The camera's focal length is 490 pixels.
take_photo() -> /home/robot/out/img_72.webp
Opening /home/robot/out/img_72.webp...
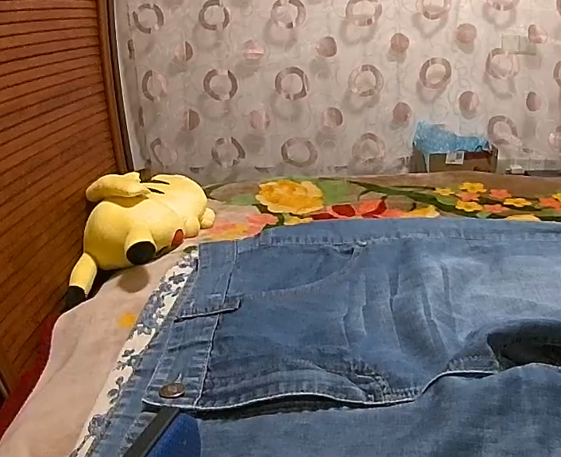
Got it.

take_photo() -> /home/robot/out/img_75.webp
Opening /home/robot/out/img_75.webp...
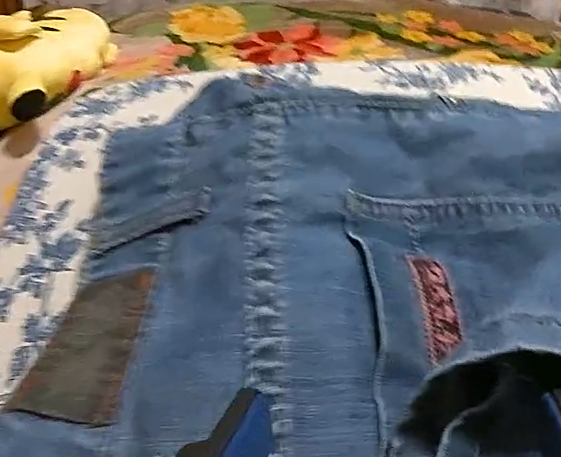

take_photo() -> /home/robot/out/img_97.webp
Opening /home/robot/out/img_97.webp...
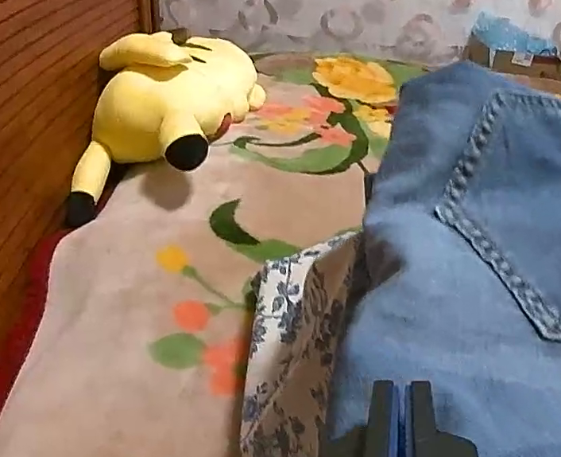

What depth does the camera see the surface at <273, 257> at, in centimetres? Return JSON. {"result_cm": 54.9}
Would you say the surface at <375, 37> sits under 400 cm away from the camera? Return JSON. {"result": true}
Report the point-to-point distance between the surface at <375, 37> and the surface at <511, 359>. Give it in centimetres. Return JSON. {"result_cm": 179.6}
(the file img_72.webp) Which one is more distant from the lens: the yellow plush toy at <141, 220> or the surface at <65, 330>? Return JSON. {"result": "yellow plush toy at <141, 220>"}
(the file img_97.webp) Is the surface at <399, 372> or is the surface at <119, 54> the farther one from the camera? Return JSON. {"result": "surface at <119, 54>"}
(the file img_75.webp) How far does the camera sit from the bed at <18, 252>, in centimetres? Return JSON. {"result_cm": 21.6}
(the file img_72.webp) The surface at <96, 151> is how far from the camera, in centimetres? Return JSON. {"result_cm": 114.5}
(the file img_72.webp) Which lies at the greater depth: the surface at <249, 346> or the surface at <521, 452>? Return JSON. {"result": "surface at <249, 346>"}
